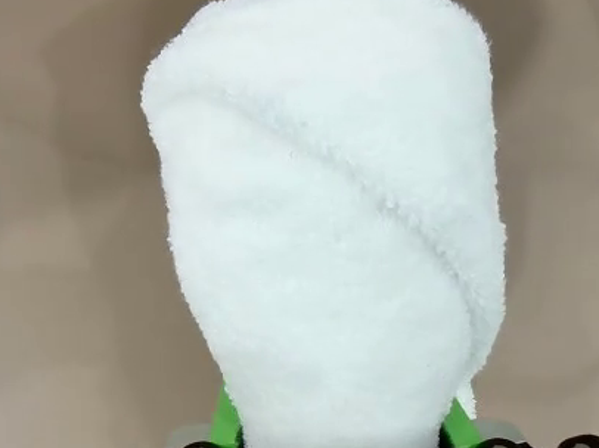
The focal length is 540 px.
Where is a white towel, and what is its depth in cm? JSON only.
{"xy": [329, 248], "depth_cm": 9.0}
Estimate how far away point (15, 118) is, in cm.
15.5
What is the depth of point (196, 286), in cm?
9.9
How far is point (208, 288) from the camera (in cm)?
9.7
